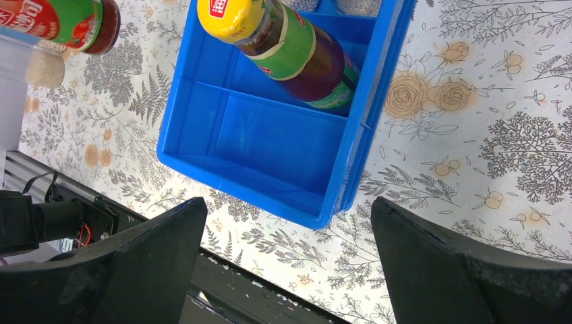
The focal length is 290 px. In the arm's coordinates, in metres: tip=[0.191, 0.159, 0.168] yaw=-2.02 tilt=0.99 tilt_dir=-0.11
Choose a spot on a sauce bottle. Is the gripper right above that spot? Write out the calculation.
Sauce bottle: pixel (297, 53)
Going straight down, the gripper lands at: (335, 192)
Error right in the picture ~ -0.001 m
Error up in the picture ~ 0.084 m
Picture right, in the arm's axes = (cos(yaw), sin(yaw)) = (cos(-2.02), sin(-2.02)) = (-0.434, -0.901)
Picture up, in the arm's axes = (-sin(yaw), cos(yaw)) = (0.901, -0.434)
Move = error right * picture right + error up * picture up = -0.001 * (-0.434, -0.901) + 0.084 * (0.901, -0.434) = (0.076, -0.036) m
Goal = tip + move = (0.191, 0.159) + (0.076, -0.036) = (0.267, 0.123) m
Distance to move = sqrt(0.076**2 + (-0.036)**2) = 0.084 m
Lined up (within 0.02 m)? 0.084 >= 0.02, so no
